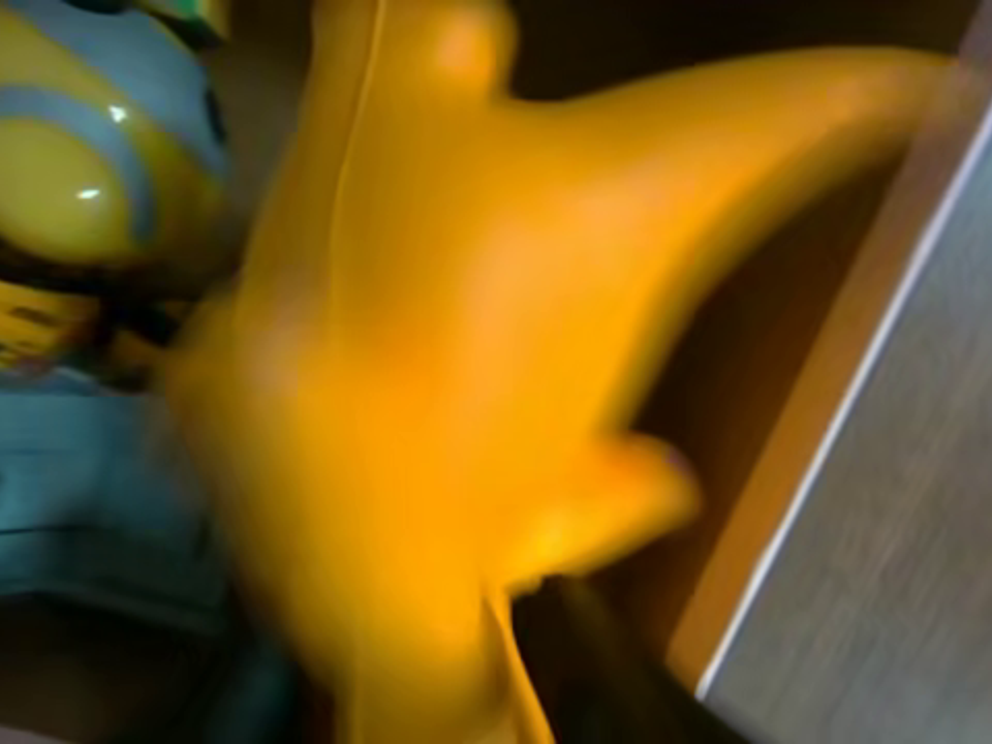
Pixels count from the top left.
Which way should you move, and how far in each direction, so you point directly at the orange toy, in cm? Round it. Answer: right 0, up 5
